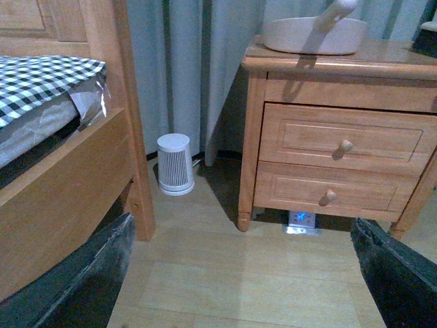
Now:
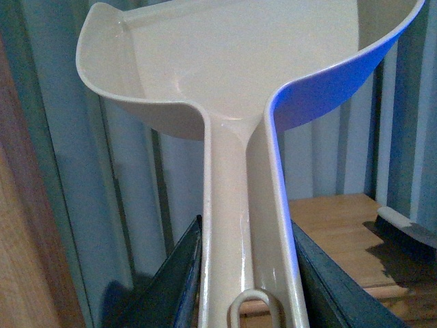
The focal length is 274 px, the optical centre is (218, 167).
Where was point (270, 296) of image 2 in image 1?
moved
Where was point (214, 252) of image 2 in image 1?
moved
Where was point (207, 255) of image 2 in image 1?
moved
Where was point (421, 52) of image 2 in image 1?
out of view
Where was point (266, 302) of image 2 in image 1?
moved
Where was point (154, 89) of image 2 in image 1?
out of view
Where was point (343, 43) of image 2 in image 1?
out of view
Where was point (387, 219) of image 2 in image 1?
out of view
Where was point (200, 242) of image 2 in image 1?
on the gripper
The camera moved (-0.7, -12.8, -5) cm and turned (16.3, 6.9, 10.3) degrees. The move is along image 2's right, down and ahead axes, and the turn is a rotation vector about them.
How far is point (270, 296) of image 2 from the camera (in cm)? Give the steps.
Same point in image 1: it moved, so can't triangulate
Depth by eye ≈ 7.6 cm
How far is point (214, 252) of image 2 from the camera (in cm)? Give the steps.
Same point in image 1: it moved, so can't triangulate
Depth by eye ≈ 8.0 cm
